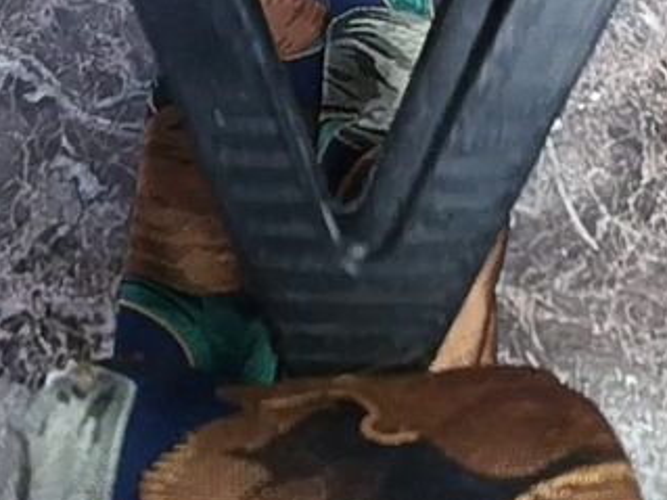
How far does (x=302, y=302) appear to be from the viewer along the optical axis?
7.3 cm

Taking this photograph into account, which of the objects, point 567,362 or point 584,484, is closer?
point 584,484

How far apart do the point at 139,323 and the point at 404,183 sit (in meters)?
0.070

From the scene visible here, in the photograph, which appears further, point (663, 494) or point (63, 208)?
point (63, 208)

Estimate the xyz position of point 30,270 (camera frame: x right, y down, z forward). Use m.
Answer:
(-0.060, 0.004, 0.135)

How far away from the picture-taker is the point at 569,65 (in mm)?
64

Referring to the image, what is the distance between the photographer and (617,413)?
0.125 meters

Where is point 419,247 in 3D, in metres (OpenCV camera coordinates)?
(0.009, 0.000, 0.071)

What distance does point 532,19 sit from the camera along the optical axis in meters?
0.063

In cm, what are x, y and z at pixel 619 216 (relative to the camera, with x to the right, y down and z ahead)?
(6.4, -0.8, 15.2)

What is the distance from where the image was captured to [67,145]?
0.504ft

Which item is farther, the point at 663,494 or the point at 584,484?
the point at 663,494

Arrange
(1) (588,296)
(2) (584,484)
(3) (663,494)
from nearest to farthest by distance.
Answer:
(2) (584,484)
(3) (663,494)
(1) (588,296)

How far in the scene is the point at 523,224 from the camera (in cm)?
14.8

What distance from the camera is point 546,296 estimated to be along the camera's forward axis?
13.9 cm

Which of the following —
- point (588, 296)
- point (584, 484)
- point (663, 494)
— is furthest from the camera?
point (588, 296)

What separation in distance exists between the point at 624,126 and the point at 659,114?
1.4cm

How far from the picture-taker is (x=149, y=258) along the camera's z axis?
0.130 metres

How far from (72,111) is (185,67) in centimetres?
10.8

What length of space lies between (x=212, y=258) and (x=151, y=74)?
2.54 inches

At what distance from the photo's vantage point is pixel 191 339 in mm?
122

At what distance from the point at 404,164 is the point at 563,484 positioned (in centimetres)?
3.5
